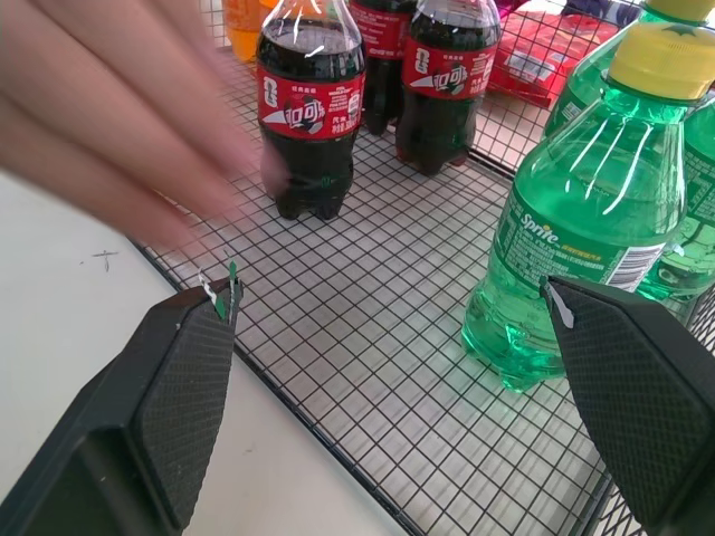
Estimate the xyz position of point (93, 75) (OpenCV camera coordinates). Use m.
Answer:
(-0.061, -0.045, 0.102)

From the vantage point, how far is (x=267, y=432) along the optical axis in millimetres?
200

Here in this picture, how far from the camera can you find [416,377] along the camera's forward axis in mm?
228

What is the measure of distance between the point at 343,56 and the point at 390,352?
0.531 feet

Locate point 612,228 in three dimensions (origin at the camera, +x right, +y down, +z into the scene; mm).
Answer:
(90, -13, 151)

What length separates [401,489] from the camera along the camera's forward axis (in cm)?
18.8

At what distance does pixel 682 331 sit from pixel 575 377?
0.080ft

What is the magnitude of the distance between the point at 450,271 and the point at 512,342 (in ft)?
0.265

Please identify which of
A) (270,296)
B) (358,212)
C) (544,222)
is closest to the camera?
(544,222)

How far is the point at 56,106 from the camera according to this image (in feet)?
0.324

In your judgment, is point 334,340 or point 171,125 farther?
point 334,340

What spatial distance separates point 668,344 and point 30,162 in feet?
0.447

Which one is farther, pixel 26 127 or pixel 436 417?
pixel 436 417

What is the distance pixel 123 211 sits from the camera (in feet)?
0.387

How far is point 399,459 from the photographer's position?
19.7 cm

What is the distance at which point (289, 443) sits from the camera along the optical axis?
0.649 ft

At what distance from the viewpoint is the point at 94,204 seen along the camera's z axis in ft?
0.375

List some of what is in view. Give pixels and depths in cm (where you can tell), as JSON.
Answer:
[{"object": "yellow cap", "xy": [667, 58], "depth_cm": 12.8}, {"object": "clear-green soda bottle", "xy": [580, 240]}]
